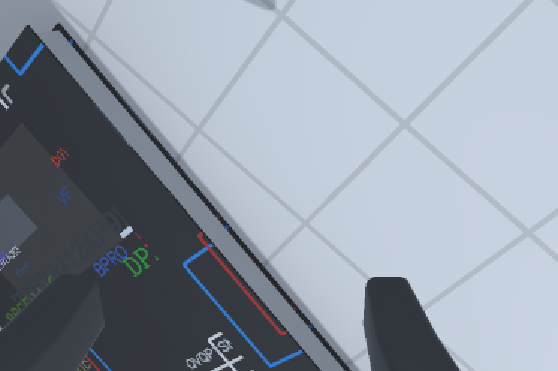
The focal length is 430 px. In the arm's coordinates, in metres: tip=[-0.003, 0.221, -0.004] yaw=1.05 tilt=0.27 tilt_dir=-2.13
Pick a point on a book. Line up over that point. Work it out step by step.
Book: pixel (148, 250)
Where the gripper would land: (295, 205)
Error right in the picture ~ -0.050 m
Error up in the picture ~ -0.018 m
Picture right, in the arm's axes = (cos(yaw), sin(yaw)) = (cos(1.05), sin(1.05)) = (0.498, 0.867)
Picture up, in the arm's axes = (-sin(yaw), cos(yaw)) = (-0.867, 0.498)
Move = error right * picture right + error up * picture up = -0.050 * (0.498, 0.867) + (-0.018) * (-0.867, 0.498) = (-0.009, -0.052) m
Goal = tip + move = (-0.003, 0.221) + (-0.009, -0.052) = (-0.012, 0.169) m
Distance to move = sqrt((-0.009)**2 + (-0.052)**2) = 0.053 m
Lined up before moving (within 0.02 m)? 0.053 >= 0.02, so no
